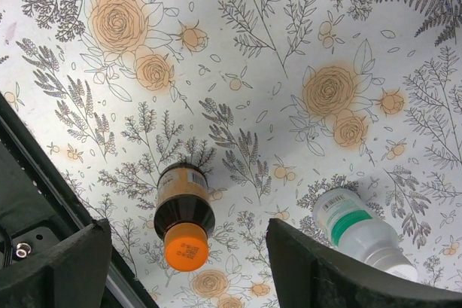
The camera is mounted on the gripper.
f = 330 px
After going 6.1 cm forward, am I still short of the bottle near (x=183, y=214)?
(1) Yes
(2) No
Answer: 2
